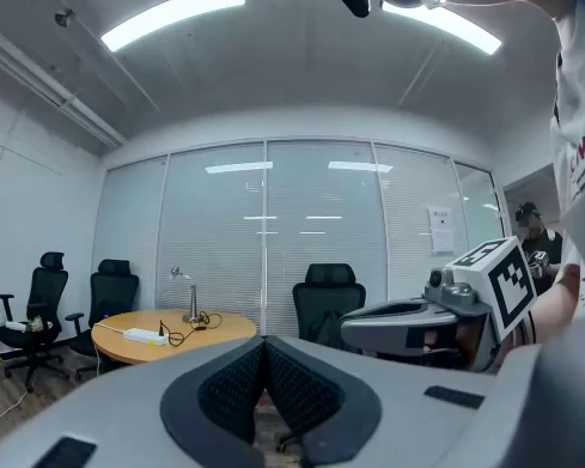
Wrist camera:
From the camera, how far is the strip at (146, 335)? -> 0.6 m
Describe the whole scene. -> A wide-angle view from a gripper shows an office room with a glass partition covered by blinds and bright ceiling lights. Black office chairs stand around a wooden table that has a desk lamp and cables on it. On the right, a second gripper device carries a white block with black-and-white markers, and a person in a dark cap is visible in the background.
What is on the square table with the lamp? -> The table is rounded, not square; it holds a lamp, a white power strip and dark cables.
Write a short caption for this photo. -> Gripper's view of an office meeting room
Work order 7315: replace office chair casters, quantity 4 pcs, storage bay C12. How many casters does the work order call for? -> 4 pcs
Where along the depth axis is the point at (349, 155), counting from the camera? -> 1.7 m
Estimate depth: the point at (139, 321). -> 0.8 m
